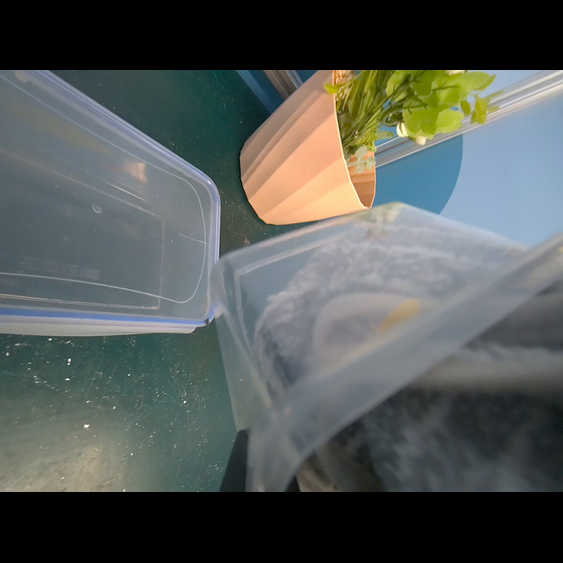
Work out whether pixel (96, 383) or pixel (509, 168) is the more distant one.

pixel (509, 168)

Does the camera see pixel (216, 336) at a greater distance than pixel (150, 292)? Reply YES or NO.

YES

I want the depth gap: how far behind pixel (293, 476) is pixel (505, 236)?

445 millimetres

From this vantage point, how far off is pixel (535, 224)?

492 millimetres

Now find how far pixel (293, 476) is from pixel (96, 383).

240 millimetres

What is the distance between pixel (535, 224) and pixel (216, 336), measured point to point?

599 millimetres

